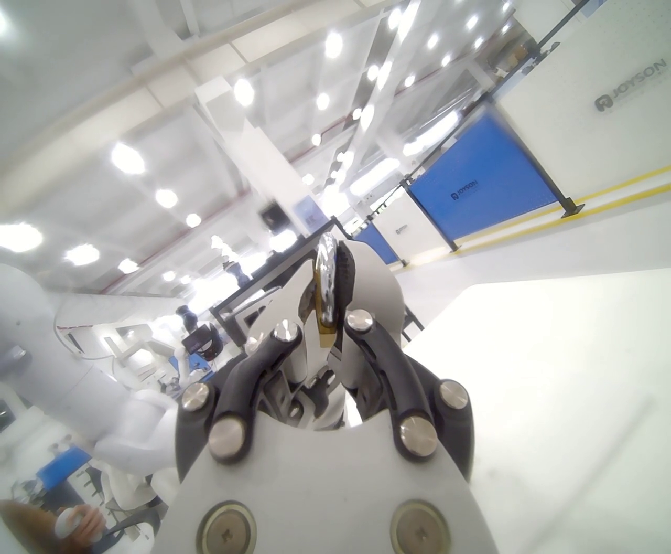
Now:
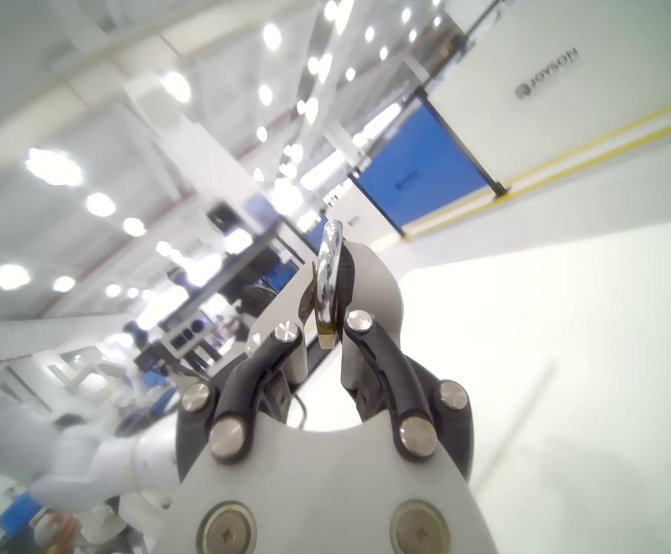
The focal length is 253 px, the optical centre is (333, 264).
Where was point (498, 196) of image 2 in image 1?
[568, 214]
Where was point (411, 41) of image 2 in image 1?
[476, 48]
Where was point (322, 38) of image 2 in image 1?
[384, 46]
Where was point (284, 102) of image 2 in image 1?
[340, 109]
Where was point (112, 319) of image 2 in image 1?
[166, 302]
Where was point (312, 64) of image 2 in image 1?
[372, 71]
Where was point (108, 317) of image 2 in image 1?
[163, 300]
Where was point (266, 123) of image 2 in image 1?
[321, 129]
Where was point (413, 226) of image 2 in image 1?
[468, 239]
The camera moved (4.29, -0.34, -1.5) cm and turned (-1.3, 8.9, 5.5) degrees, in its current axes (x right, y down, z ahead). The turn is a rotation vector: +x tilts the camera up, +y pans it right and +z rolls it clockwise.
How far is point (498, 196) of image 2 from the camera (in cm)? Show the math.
Match in image 1: (568, 214)
Lens distortion: too large to triangulate
Depth by eye ≈ 213.7 cm
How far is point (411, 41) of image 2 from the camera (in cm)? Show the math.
Match in image 1: (476, 48)
Lens distortion: too large to triangulate
Depth by eye ≈ 609.6 cm
